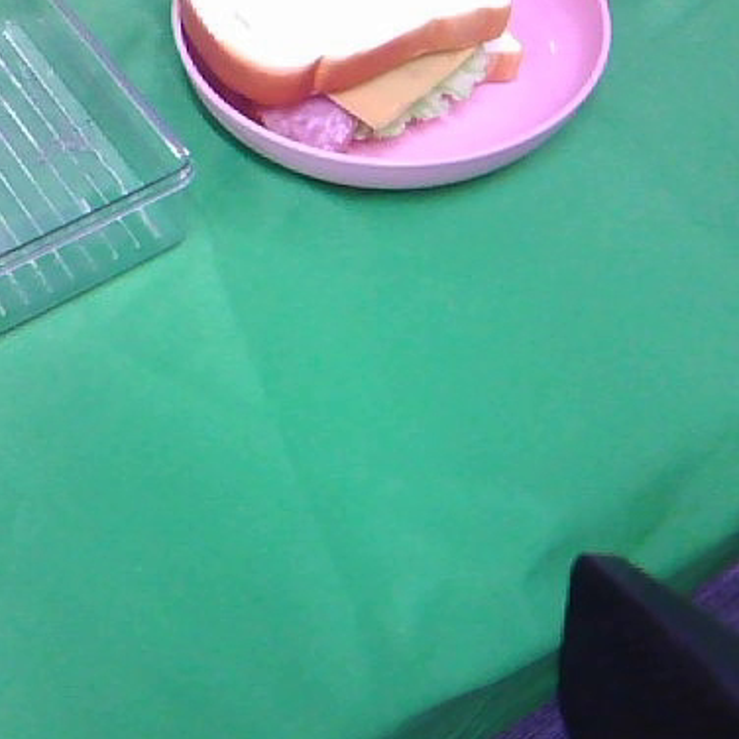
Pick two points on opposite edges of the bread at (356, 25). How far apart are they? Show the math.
Physical size ≈ 14.8 cm
Endpoints: (183, 25), (506, 25)
Size in the image = 506 - 183 = 323 px
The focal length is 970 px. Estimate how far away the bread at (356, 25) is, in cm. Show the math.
Distance from the camera = focal length * physical size / size in the image = 970 * 14.8 / 323 = 44.4 cm
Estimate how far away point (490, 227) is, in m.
0.441
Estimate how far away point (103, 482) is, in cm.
37.8
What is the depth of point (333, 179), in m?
0.440
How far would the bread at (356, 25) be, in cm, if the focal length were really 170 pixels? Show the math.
Distance from the camera = focal length * physical size / size in the image = 170 * 14.8 / 323 = 7.8 cm
